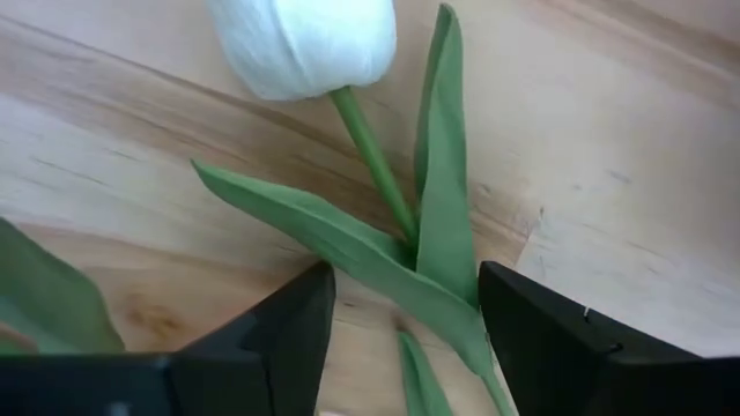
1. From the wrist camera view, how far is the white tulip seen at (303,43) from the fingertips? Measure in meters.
About 0.068 meters
